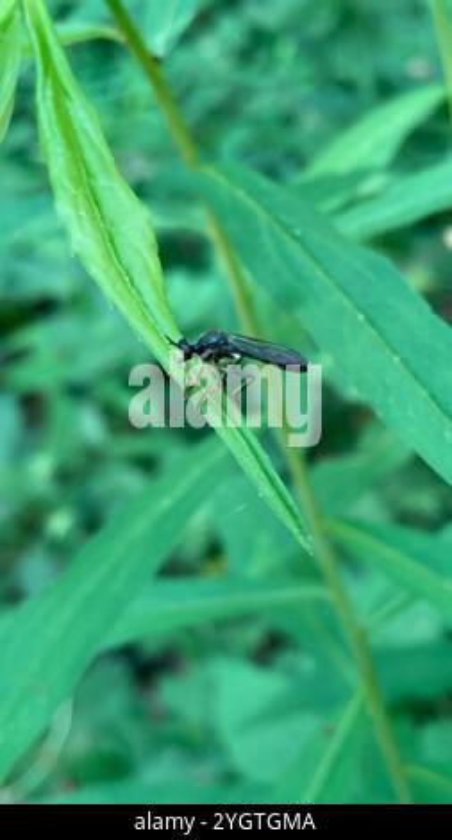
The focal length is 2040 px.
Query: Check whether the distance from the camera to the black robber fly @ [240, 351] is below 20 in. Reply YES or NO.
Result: YES
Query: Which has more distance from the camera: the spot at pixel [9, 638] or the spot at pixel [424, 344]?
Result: spot at pixel [9, 638]
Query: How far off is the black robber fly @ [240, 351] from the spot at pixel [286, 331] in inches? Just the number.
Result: 3.3
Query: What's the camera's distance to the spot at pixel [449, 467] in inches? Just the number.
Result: 6.7
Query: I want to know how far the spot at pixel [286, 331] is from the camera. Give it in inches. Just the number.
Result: 10.5
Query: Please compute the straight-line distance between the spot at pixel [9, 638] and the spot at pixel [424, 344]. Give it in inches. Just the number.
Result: 2.3
